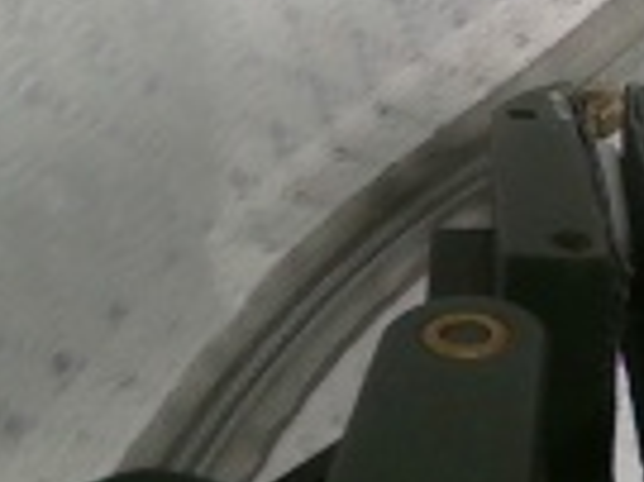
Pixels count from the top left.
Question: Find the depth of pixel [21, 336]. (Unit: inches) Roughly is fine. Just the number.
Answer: 4

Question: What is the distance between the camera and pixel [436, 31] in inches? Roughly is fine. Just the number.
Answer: 5

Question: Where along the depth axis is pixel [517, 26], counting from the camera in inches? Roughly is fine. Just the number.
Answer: 5

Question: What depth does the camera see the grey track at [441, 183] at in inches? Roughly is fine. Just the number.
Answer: 5

